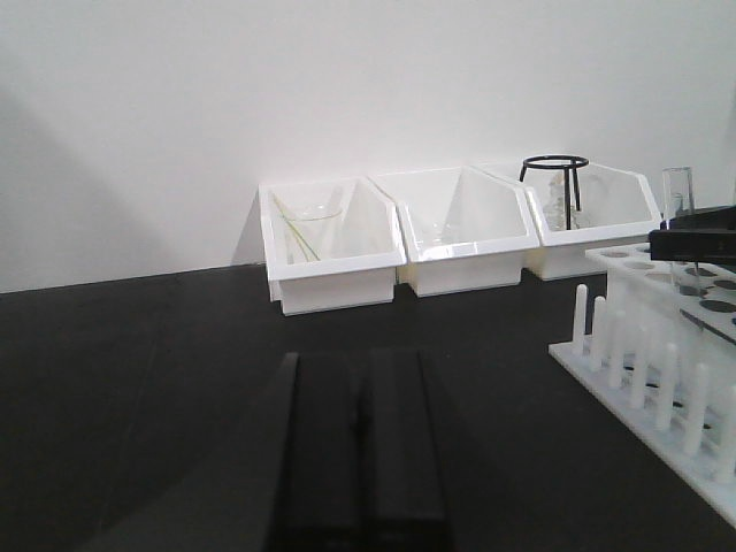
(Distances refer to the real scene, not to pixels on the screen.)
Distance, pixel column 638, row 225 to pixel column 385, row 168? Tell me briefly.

They're about 34.4 cm apart.

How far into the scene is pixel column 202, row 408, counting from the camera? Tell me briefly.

About 48.3 cm from the camera.

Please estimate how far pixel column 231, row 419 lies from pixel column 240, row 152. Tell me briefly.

Estimated: 43.3 cm.

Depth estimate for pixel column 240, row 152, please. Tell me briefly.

I'd say 79.4 cm.

